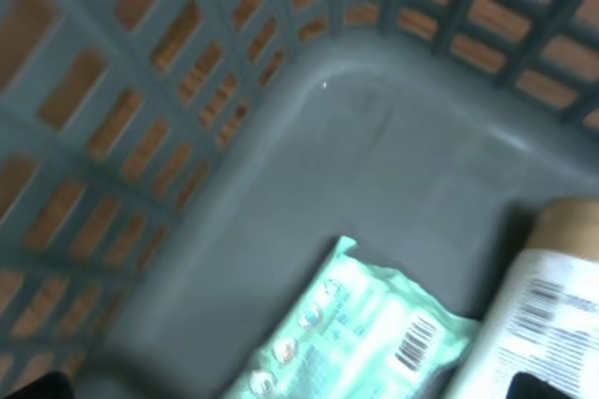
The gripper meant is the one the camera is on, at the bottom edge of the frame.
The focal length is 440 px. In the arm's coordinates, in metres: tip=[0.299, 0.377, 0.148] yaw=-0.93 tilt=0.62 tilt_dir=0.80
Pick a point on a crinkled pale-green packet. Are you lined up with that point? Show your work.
Crinkled pale-green packet: pixel (363, 341)
Spot straight below the gripper: (307, 351)
Error right in the picture ~ 0.026 m
Error up in the picture ~ 0.005 m
Picture right, in the arm's axes = (cos(yaw), sin(yaw)) = (cos(-0.93), sin(-0.93)) = (0.598, -0.802)
Picture up, in the arm's axes = (-sin(yaw), cos(yaw)) = (0.802, 0.598)
Move = error right * picture right + error up * picture up = 0.026 * (0.598, -0.802) + 0.005 * (0.802, 0.598) = (0.020, -0.018) m
Goal = tip + move = (0.299, 0.377) + (0.020, -0.018) = (0.319, 0.359) m
Distance to move = sqrt(0.020**2 + (-0.018)**2) = 0.027 m
Lined up (within 0.02 m)? 0.027 >= 0.02, so no
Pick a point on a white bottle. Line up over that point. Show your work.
White bottle: pixel (574, 300)
Spot straight below the gripper: (307, 351)
Error right in the picture ~ 0.107 m
Error up in the picture ~ 0.024 m
Picture right, in the arm's axes = (cos(yaw), sin(yaw)) = (cos(-0.93), sin(-0.93)) = (0.598, -0.802)
Picture up, in the arm's axes = (-sin(yaw), cos(yaw)) = (0.802, 0.598)
Move = error right * picture right + error up * picture up = 0.107 * (0.598, -0.802) + 0.024 * (0.802, 0.598) = (0.083, -0.071) m
Goal = tip + move = (0.299, 0.377) + (0.083, -0.071) = (0.382, 0.306) m
Distance to move = sqrt(0.083**2 + (-0.071)**2) = 0.109 m
Lined up already (within 0.02 m)? 0.109 >= 0.02, so no
